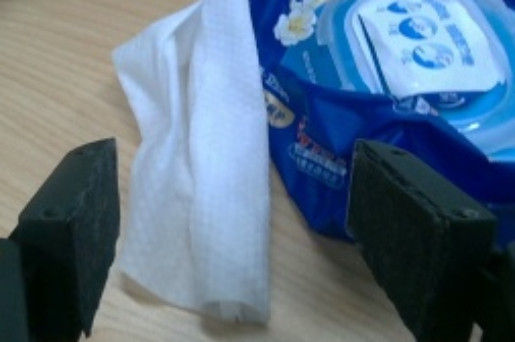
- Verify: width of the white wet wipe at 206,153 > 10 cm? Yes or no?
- No
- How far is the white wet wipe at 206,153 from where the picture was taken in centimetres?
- 16.7 cm
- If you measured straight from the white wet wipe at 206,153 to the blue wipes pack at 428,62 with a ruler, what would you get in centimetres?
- 9.1 cm
